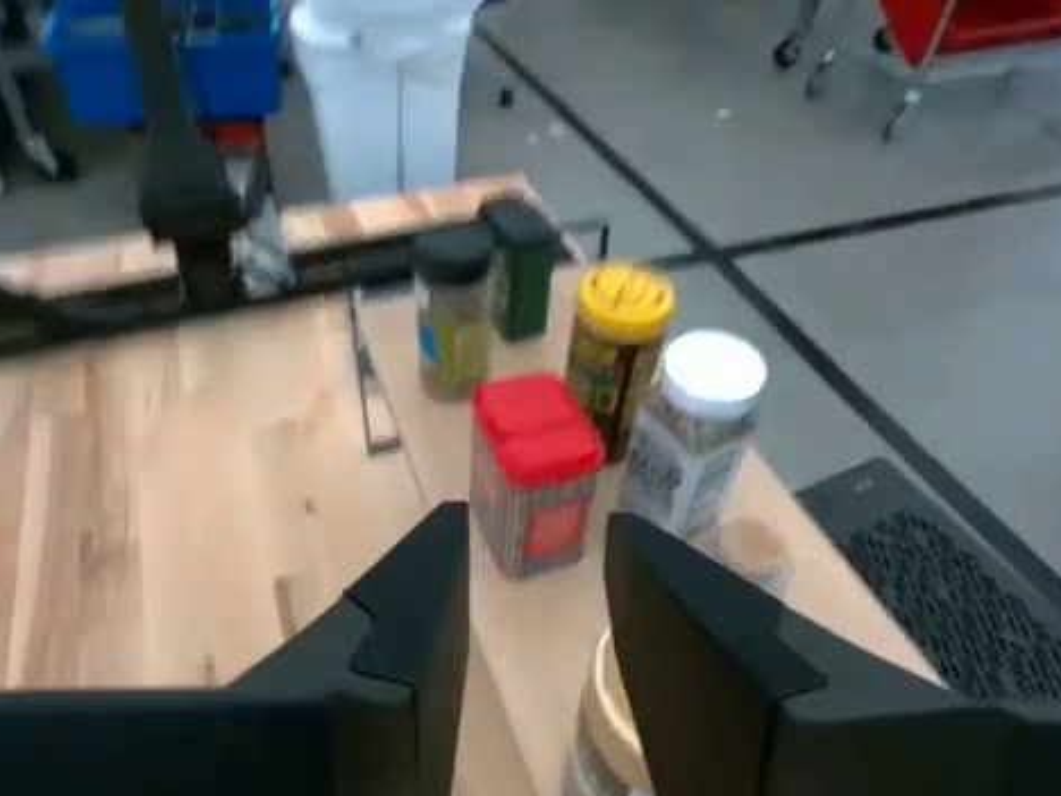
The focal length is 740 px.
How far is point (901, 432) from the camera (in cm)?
164.2
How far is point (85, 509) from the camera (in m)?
0.58
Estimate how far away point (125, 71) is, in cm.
184.1
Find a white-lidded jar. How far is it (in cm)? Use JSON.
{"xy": [699, 409], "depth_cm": 32.3}
